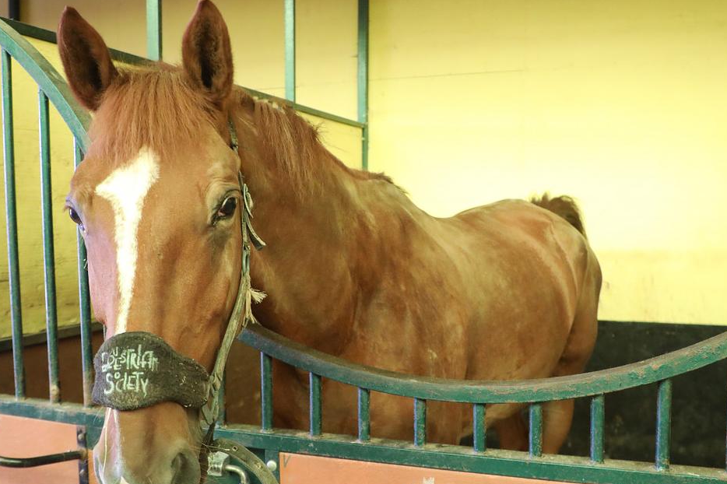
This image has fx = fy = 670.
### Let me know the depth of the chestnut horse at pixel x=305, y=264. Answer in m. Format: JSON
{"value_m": 1.28}

